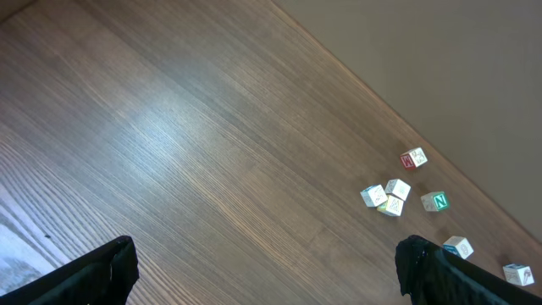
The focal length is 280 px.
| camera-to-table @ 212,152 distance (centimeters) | 48 |
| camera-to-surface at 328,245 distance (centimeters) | 48 |
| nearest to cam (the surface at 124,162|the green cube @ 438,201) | surface at 124,162 |
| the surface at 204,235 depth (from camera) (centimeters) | 44 |
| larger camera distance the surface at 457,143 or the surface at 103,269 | surface at 457,143 |
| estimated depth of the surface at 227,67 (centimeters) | 52 |
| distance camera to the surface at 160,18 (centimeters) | 51 |
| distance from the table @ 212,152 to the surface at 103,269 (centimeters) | 41 |
